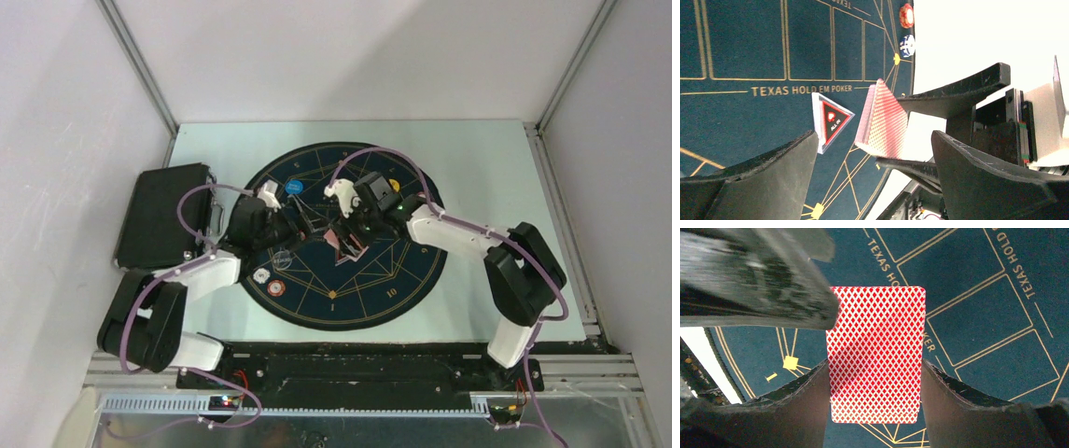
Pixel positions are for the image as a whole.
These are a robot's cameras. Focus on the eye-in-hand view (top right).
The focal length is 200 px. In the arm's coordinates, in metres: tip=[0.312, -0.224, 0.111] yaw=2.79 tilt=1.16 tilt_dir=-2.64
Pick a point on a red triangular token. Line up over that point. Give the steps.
Red triangular token: pixel (831, 119)
Going straight down, the gripper lands at: (792, 121)
Error right in the picture ≈ 0.047 m
Error up in the picture ≈ -0.004 m
Picture right, in the arm's axes = (cos(yaw), sin(yaw)) = (cos(2.79), sin(2.79)) = (-0.939, 0.344)
Picture up, in the arm's axes = (-sin(yaw), cos(yaw)) = (-0.344, -0.939)
Move = error right * picture right + error up * picture up = 0.047 * (-0.939, 0.344) + (-0.004) * (-0.344, -0.939) = (-0.043, 0.020) m
New position = tip + move = (0.312, -0.224) + (-0.043, 0.020) = (0.269, -0.204) m
Distance to move = sqrt((-0.043)^2 + 0.020^2) = 0.047 m
Lined up before the move (within 0.02 m)? 0.047 >= 0.02, so no
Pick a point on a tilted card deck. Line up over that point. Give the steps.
Tilted card deck: pixel (884, 121)
Going straight down, the gripper lands at: (792, 121)
Error right in the picture ≈ 0.036 m
Error up in the picture ≈ 0.004 m
Picture right, in the arm's axes = (cos(yaw), sin(yaw)) = (cos(2.79), sin(2.79)) = (-0.939, 0.344)
Picture up, in the arm's axes = (-sin(yaw), cos(yaw)) = (-0.344, -0.939)
Move = error right * picture right + error up * picture up = 0.036 * (-0.939, 0.344) + 0.004 * (-0.344, -0.939) = (-0.035, 0.009) m
New position = tip + move = (0.312, -0.224) + (-0.035, 0.009) = (0.277, -0.215) m
Distance to move = sqrt((-0.035)^2 + 0.009^2) = 0.036 m
Lined up before the move (within 0.02 m)? 0.036 >= 0.02, so no
